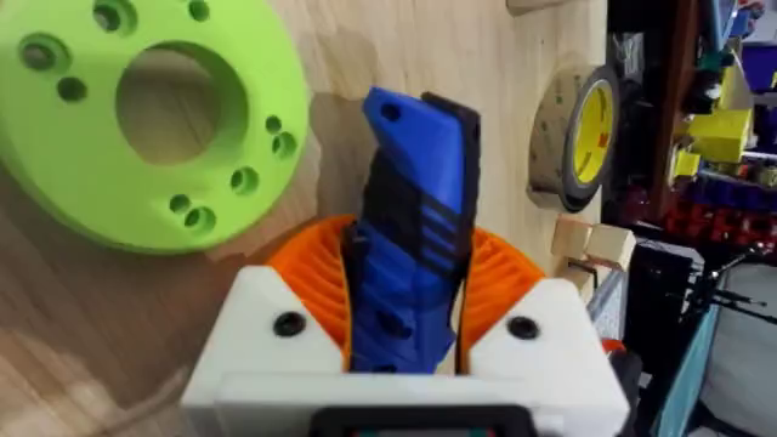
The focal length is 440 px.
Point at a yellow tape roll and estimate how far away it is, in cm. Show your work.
Position in the image: (576, 121)
Endpoints: (558, 208), (587, 67)
Apparent size = sqrt((587 - 558)^2 + (208 - 67)^2) = 144 px
Actual size ≈ 10.7 cm
Distance from the camera = focal length * actual size / apparent size = 440 * 10.7 / 144 = 32.7 cm
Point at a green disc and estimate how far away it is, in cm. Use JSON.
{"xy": [147, 206], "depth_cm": 12.5}
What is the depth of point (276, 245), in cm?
18.4
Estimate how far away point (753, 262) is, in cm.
175.8
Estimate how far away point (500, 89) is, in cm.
28.6
